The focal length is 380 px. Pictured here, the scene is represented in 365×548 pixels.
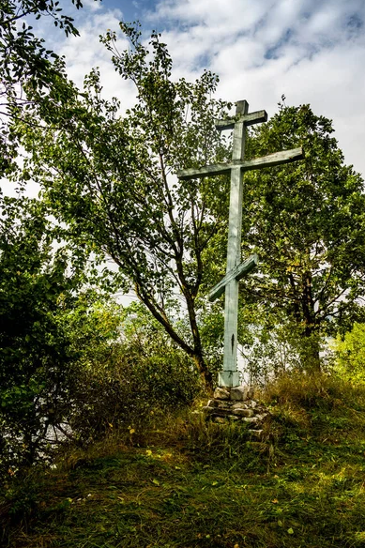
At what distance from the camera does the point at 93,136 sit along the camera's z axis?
504cm

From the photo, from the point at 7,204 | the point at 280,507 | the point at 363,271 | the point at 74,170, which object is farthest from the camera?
the point at 363,271

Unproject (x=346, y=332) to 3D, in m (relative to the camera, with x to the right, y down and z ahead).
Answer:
(5.47, 1.95, 12.54)

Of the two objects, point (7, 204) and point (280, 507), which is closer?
point (280, 507)

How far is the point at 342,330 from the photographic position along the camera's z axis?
1259 centimetres

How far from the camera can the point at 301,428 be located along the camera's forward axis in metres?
5.72

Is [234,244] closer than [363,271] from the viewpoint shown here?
Yes

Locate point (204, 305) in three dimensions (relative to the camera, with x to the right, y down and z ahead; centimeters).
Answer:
(66, 96, 1150)

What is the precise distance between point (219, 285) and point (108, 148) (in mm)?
3823

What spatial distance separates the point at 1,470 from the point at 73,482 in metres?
0.96

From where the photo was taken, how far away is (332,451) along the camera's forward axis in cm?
500

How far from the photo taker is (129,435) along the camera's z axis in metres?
5.09

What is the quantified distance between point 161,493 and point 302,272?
998cm

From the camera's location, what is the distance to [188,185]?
8.74 metres

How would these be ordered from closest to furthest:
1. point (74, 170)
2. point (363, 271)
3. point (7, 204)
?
point (7, 204)
point (74, 170)
point (363, 271)

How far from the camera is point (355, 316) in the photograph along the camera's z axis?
12674mm

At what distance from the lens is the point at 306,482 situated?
402 cm

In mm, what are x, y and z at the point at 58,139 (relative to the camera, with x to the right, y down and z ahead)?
(-2622, -2853, 7903)

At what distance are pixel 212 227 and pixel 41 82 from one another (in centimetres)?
623

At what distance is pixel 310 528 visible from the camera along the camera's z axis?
305 cm

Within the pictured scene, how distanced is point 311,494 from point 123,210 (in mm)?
6183

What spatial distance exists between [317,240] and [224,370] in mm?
8497

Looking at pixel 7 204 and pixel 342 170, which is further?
pixel 342 170
